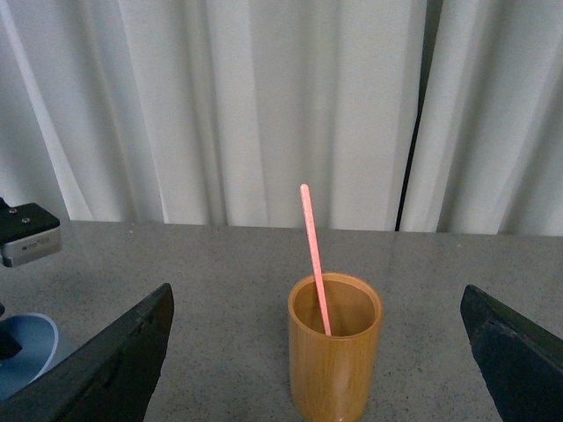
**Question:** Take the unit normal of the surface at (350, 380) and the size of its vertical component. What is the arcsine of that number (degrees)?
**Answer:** About 1°

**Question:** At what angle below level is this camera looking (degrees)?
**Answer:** About 29°

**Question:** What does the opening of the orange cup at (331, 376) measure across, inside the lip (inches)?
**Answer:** About 2.8 inches

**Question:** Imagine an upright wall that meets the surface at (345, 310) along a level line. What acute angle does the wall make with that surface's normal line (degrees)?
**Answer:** About 88°

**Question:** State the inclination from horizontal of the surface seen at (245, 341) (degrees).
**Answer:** About 0°

